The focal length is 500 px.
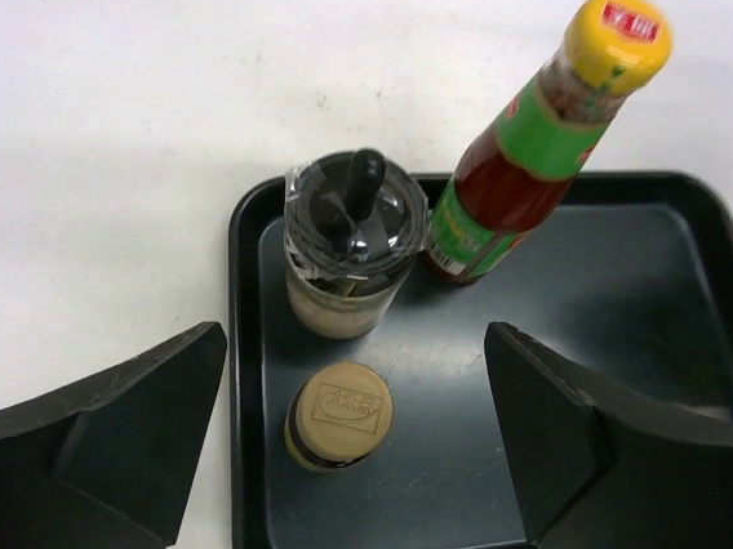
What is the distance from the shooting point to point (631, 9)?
164 mm

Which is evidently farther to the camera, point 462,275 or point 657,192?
point 657,192

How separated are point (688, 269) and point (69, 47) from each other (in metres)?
0.466

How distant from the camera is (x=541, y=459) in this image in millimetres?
103

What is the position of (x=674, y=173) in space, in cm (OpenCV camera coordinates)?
(21.8, -7.2, 35.3)

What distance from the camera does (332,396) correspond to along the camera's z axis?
0.481 feet

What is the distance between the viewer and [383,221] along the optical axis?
213mm

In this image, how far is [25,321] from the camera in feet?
0.941

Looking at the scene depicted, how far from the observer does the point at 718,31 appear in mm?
443

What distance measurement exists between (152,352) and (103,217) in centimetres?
23.4

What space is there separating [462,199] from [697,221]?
222 mm

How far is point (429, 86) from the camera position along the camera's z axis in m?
0.380

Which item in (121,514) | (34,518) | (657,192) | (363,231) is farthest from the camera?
(657,192)

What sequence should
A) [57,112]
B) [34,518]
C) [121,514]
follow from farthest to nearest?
[57,112]
[121,514]
[34,518]

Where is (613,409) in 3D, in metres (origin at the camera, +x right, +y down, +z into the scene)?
(0.040, 0.022, 0.081)

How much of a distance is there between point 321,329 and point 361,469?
0.083 meters

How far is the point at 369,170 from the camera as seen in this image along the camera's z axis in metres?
0.177

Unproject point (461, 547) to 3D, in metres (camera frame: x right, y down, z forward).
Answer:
(0.053, 0.151, 0.275)

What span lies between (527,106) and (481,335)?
0.532ft

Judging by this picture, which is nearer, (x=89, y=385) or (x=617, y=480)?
(x=617, y=480)

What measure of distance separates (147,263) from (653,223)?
0.350 metres

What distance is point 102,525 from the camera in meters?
0.085

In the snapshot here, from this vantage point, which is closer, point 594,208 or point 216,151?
point 216,151
